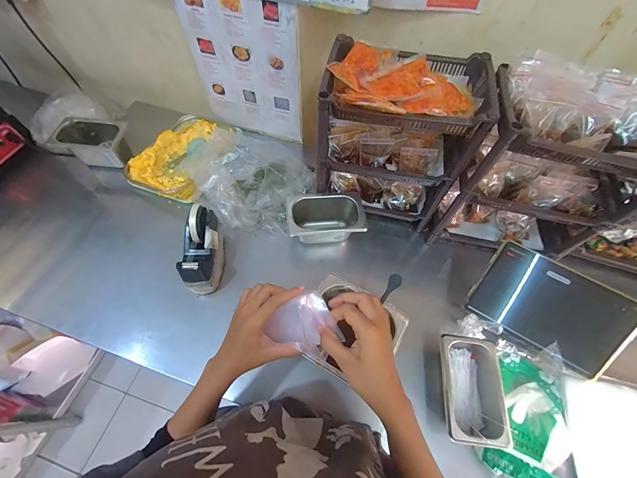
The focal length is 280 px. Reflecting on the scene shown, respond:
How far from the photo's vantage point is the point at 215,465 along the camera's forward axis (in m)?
0.244

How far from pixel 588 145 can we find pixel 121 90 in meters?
1.371

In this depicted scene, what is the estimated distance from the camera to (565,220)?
22.28 inches

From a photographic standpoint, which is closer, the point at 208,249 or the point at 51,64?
the point at 208,249

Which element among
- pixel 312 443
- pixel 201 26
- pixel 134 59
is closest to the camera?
pixel 312 443

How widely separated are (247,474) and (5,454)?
5.099 ft

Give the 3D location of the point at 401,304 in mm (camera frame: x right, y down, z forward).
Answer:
(199, 156, 669)

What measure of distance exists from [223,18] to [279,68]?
0.508 ft

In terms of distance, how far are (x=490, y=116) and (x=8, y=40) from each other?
154.4 centimetres

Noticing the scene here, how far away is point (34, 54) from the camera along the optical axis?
1.030 metres

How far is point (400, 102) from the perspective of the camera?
1.549 ft

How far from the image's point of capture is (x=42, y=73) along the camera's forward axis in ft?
3.554

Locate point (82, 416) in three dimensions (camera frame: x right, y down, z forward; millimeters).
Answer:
(-1077, 808, 1276)

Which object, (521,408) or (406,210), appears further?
(406,210)

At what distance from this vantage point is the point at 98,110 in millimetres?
871

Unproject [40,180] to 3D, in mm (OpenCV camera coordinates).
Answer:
(-879, -184, 885)

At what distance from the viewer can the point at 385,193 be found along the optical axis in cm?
74.6

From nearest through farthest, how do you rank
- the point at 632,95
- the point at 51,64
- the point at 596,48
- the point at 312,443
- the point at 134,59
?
the point at 312,443 → the point at 632,95 → the point at 596,48 → the point at 134,59 → the point at 51,64

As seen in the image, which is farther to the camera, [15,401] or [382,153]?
[15,401]

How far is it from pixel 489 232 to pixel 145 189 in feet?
3.054

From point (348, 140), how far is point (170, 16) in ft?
2.255

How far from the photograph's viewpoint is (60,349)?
1.250 meters

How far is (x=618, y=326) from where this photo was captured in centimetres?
52.5
